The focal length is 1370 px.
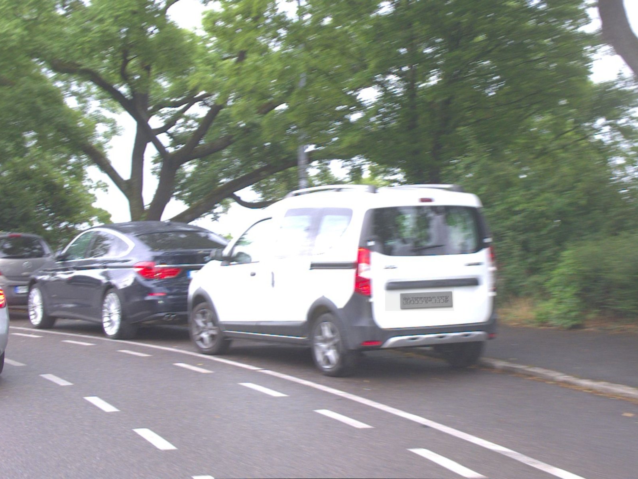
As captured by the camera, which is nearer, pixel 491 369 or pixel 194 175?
pixel 491 369

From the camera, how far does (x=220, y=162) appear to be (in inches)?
1290

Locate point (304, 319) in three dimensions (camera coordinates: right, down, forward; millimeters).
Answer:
(-143, 786, 13588)

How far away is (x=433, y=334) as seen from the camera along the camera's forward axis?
41.9ft

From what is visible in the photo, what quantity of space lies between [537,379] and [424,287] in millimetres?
1369

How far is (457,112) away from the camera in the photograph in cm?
2063

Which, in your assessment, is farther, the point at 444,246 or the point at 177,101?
the point at 177,101

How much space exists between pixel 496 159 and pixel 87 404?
8106 mm

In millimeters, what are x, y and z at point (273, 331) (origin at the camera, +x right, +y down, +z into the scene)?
(-471, 949, 14177)

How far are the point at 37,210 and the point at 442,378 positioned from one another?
20.3m

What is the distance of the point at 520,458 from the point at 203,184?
2357 cm

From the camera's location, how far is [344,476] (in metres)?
8.29

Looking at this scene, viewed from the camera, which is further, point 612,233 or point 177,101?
point 177,101

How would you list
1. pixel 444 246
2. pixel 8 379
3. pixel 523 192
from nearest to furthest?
1. pixel 8 379
2. pixel 444 246
3. pixel 523 192

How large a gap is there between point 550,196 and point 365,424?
353 inches

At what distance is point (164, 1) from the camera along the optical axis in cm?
2615

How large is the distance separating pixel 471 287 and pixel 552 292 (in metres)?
5.04

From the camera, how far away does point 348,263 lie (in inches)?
509

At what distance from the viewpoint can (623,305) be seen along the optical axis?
15220mm

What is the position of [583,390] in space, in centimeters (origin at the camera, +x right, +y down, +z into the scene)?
(231, 131, 1194)

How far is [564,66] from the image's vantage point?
21.4 metres

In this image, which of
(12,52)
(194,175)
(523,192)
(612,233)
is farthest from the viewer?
(194,175)

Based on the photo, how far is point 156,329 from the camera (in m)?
18.2
